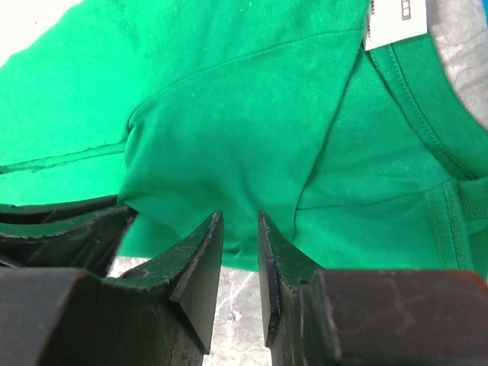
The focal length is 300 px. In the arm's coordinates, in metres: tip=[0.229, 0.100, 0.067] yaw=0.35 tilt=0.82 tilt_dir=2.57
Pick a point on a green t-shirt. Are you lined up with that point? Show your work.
Green t-shirt: at (238, 107)
Where the gripper would land if lowered straight down: (284, 194)
Offset right in the image: about -0.035 m
Offset up in the image: about 0.053 m
Image right, in the arm's axes = (cos(yaw), sin(yaw)) = (cos(0.35), sin(0.35)) = (0.939, 0.343)
Image up, in the arm's axes = (-sin(yaw), cos(yaw)) = (-0.343, 0.939)
Move = offset right * image right + offset up * image up = -0.035 * (0.939, 0.343) + 0.053 * (-0.343, 0.939) = (-0.051, 0.038) m
Goal = tip + move = (0.229, 0.100) + (-0.051, 0.038) = (0.178, 0.138) m
Distance to move = sqrt((-0.051)^2 + 0.038^2) = 0.064 m
Lined up (within 0.02 m)? 0.064 >= 0.02, so no
